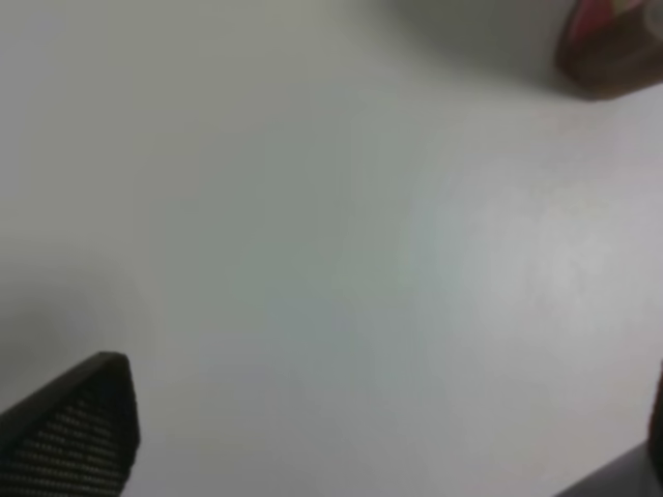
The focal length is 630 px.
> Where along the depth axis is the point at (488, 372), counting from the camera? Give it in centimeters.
26.0
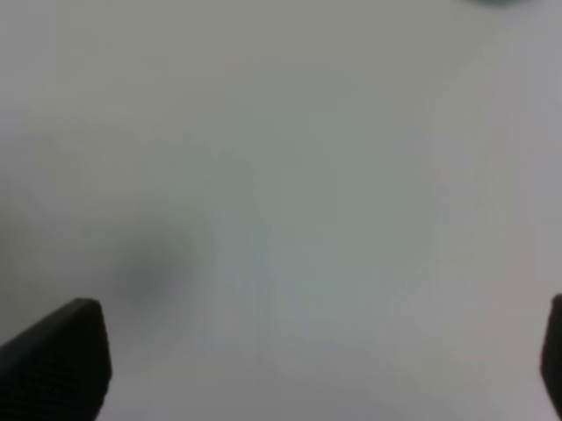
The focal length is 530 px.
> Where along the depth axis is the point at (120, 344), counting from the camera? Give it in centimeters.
30.6
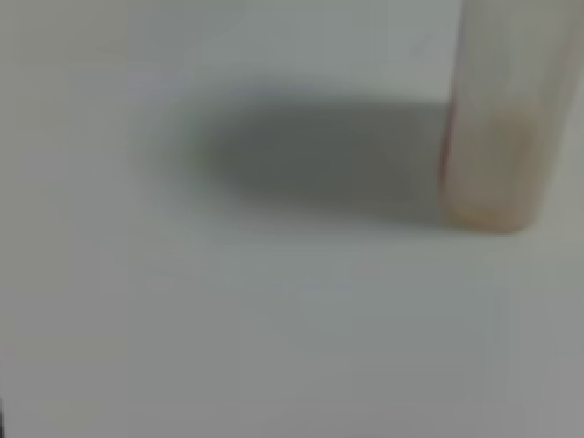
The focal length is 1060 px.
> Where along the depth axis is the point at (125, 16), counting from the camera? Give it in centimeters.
44.1
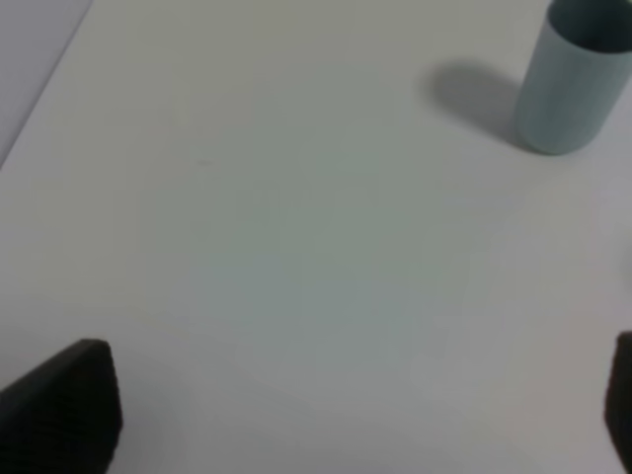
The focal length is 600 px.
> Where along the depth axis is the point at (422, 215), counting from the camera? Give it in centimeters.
41.9
